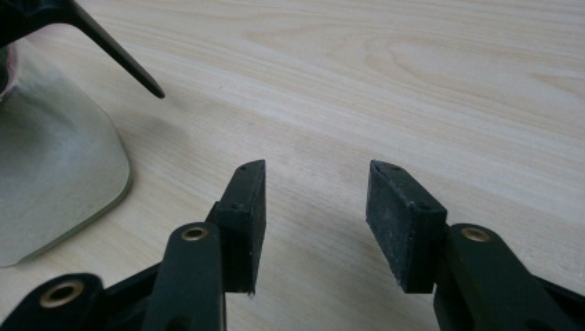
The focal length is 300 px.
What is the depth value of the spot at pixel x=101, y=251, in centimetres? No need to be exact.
13 centimetres
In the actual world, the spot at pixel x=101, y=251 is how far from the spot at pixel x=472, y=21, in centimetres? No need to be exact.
22 centimetres
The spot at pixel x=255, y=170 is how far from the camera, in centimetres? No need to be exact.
9 centimetres
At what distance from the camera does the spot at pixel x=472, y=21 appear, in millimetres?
167 millimetres
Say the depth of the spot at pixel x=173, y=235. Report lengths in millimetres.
67 millimetres
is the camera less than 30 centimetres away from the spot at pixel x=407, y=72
Yes
